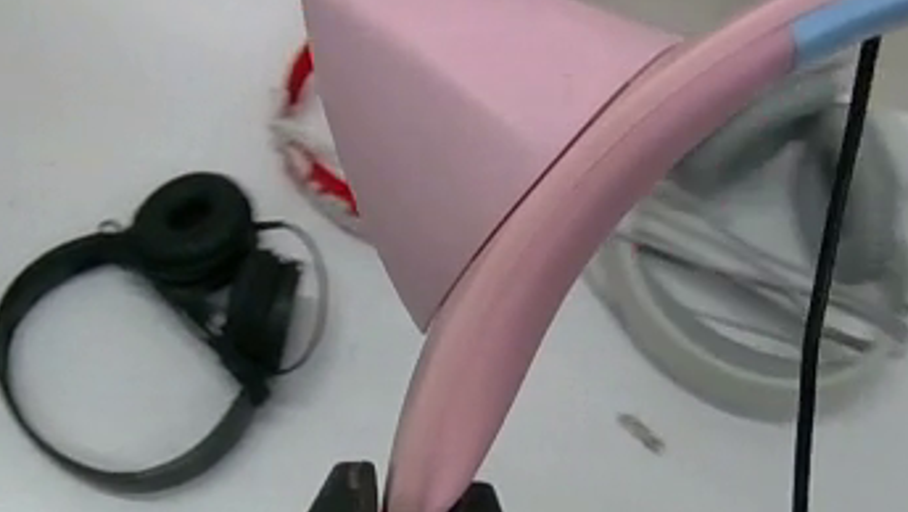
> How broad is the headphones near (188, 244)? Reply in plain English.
Just about 167 mm.
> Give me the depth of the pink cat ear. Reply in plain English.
Maybe 125 mm.
